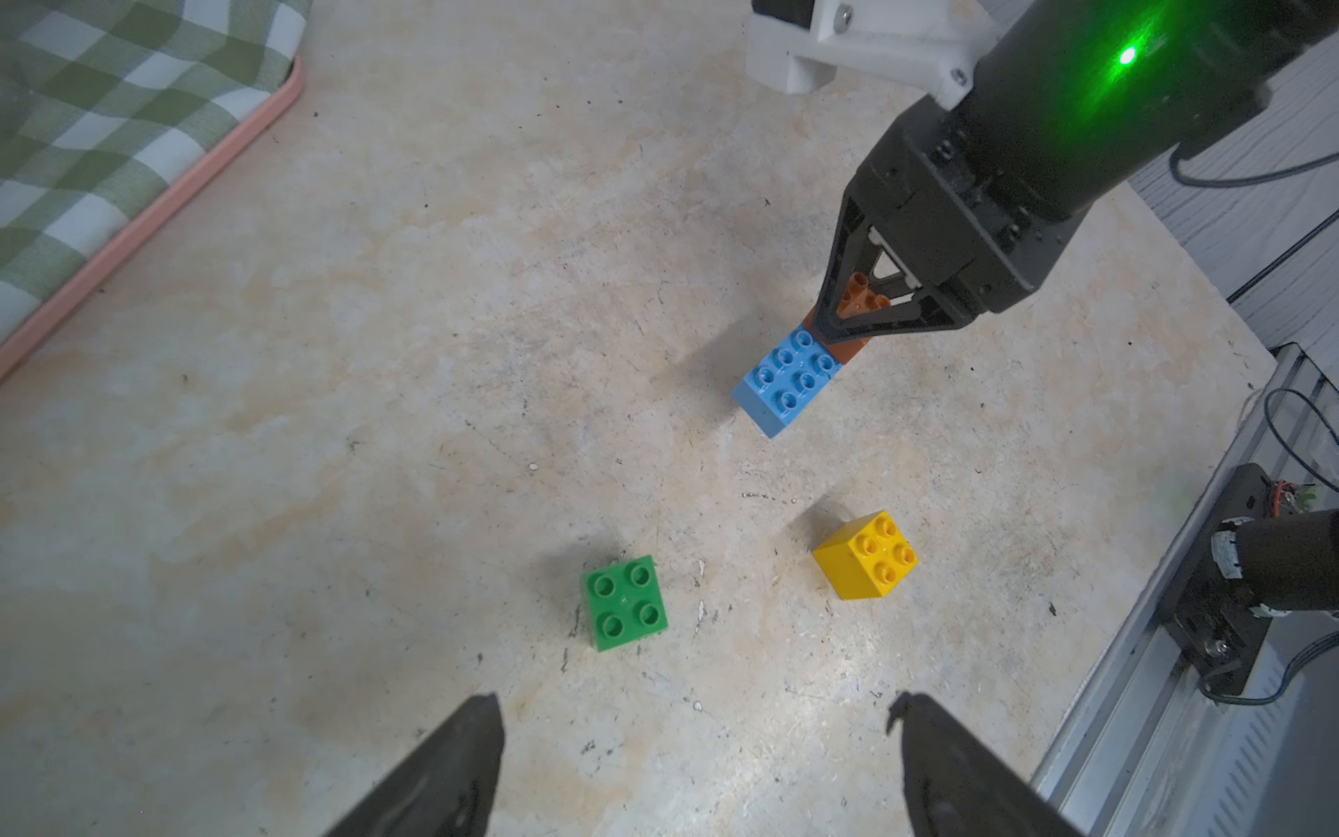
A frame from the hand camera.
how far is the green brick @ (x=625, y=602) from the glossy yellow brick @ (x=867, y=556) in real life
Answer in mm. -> 126 millimeters
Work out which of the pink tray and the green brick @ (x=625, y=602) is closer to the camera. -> The green brick
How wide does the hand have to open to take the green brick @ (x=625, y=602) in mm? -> 31 millimeters
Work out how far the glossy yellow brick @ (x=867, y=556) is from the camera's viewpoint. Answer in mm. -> 240 millimeters
